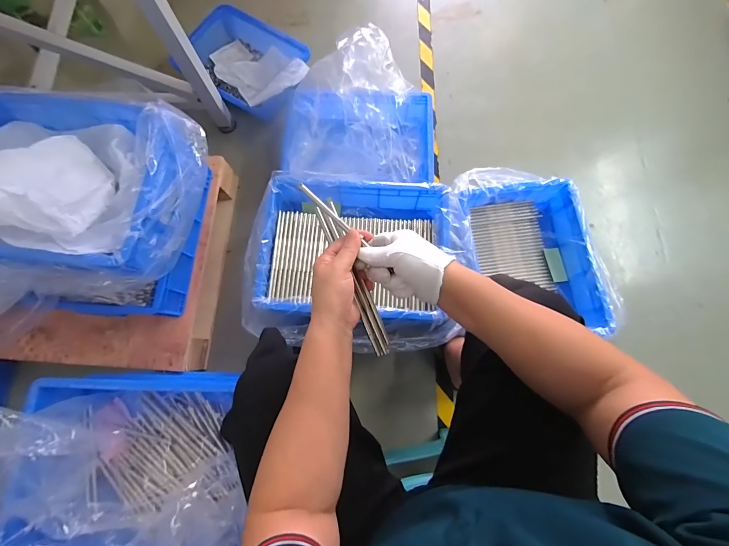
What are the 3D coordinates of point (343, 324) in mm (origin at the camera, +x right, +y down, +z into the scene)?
(-24, 60, 381)

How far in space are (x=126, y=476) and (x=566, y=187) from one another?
3.759 ft

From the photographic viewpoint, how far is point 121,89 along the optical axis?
115.0 cm

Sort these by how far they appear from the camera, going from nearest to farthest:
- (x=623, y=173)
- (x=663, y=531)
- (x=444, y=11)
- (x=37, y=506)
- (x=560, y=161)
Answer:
(x=663, y=531) → (x=37, y=506) → (x=623, y=173) → (x=560, y=161) → (x=444, y=11)

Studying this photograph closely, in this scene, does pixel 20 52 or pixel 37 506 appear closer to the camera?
pixel 37 506

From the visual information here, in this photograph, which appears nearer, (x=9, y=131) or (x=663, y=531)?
(x=663, y=531)

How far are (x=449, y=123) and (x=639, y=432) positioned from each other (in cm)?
100.0

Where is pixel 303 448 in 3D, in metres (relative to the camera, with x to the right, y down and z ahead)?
(-0.063, 0.180, 0.338)

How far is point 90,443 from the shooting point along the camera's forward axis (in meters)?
0.599

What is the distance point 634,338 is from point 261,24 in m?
1.571

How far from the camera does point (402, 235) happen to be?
397mm

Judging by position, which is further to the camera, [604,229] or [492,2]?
[492,2]

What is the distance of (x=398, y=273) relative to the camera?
0.387 meters

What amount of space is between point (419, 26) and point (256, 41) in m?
0.553

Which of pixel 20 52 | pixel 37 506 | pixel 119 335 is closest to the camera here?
pixel 37 506

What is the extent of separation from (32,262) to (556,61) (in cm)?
138.9

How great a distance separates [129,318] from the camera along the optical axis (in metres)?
0.790

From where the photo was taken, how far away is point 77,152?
0.613 meters

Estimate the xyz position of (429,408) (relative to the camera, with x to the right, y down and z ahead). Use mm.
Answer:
(164, 343, 836)

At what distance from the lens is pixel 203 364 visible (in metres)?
0.826

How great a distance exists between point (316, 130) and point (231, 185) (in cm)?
29.5

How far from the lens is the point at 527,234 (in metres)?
0.888

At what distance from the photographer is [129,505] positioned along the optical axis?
57.0 cm
